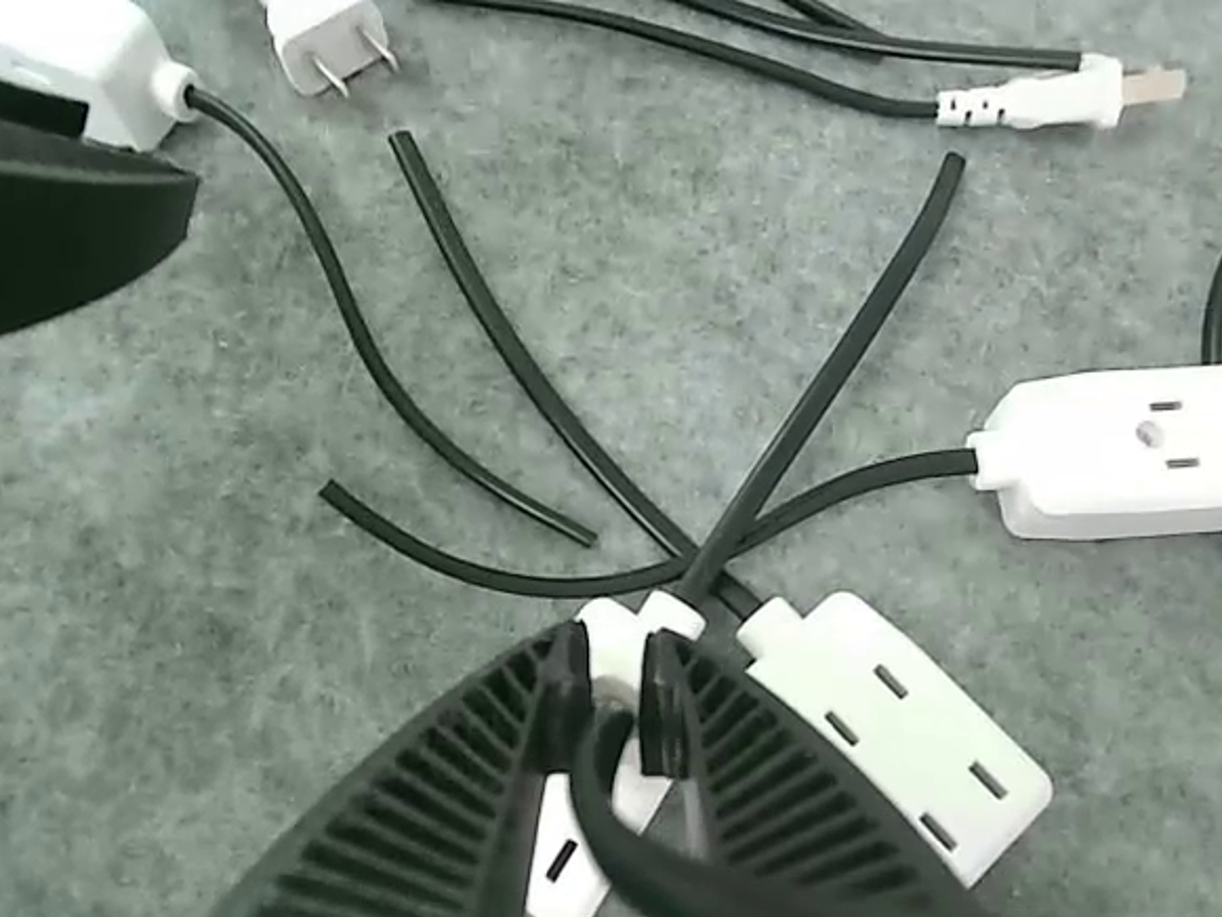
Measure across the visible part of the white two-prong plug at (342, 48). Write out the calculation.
Actual span ≈ 2.5 cm
Edges: (274, 48), (388, 48)
Span in pixels = 388 − 274 = 114 px
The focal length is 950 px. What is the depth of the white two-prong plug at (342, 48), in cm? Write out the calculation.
Depth = focal length × actual span ÷ span in pixels = 950 × 2.5 ÷ 114 = 20.8 cm
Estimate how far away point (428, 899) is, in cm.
8.4
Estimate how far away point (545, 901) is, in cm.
14.7
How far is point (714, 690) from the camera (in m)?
0.118
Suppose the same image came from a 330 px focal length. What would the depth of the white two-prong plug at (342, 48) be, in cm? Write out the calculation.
Depth = focal length × actual span ÷ span in pixels = 330 × 2.5 ÷ 114 = 7.2 cm
